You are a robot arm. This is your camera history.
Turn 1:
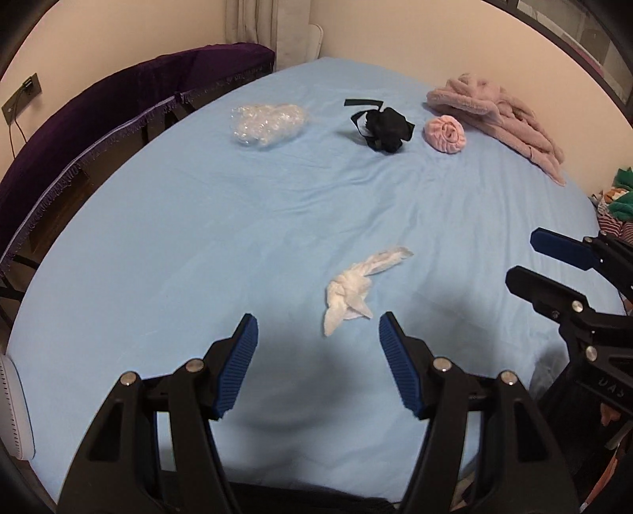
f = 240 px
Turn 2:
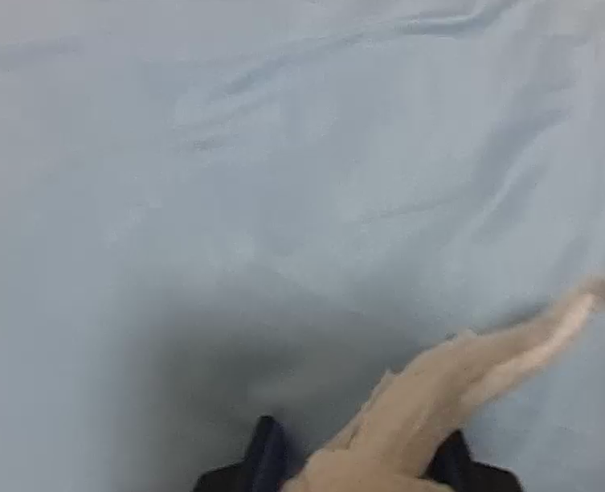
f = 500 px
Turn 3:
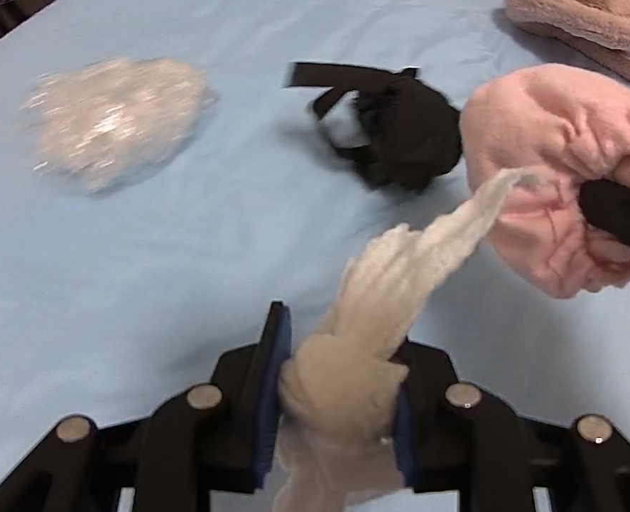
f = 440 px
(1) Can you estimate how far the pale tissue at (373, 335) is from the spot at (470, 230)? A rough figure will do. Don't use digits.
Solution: Four centimetres
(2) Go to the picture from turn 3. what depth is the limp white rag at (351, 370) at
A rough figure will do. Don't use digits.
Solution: Nine centimetres
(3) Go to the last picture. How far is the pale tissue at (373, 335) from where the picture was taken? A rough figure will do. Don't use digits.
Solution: Nine centimetres
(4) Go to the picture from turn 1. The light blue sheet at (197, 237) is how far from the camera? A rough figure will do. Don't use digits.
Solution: Twenty-nine centimetres
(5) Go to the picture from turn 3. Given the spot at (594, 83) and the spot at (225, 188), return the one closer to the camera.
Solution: The spot at (594, 83)
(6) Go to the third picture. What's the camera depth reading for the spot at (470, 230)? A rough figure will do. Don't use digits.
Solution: Eleven centimetres
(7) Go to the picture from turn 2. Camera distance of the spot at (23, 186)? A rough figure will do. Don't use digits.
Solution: Sixteen centimetres
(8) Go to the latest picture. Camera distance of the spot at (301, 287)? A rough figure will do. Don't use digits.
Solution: Twenty-eight centimetres
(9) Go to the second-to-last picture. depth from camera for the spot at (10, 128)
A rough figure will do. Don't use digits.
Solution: Eighteen centimetres
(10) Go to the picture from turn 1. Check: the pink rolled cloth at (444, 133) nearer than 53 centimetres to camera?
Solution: Yep
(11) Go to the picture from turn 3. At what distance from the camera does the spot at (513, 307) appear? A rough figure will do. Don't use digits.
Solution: Twenty-eight centimetres
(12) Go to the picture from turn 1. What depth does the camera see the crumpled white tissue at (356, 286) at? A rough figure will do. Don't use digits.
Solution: Twenty-four centimetres
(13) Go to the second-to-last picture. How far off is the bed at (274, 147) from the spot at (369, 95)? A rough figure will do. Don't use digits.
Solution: Four centimetres
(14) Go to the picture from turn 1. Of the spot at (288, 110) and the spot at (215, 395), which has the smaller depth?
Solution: The spot at (215, 395)
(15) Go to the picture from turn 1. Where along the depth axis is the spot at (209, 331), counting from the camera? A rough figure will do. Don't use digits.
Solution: Twenty-four centimetres
